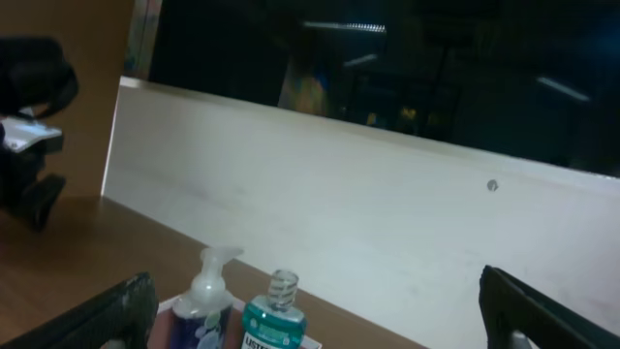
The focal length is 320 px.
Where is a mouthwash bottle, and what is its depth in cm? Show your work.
Pixel: (274, 320)
Edges: (245, 309), (296, 309)
Apparent size = 296 - 245 = 51 px
Real size ≈ 6.0 cm
Distance from the camera = focal length * real size / apparent size = 320 * 6.0 / 51 = 37.6 cm
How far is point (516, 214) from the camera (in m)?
0.541
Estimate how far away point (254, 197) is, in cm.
77.1
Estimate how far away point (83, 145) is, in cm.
93.3
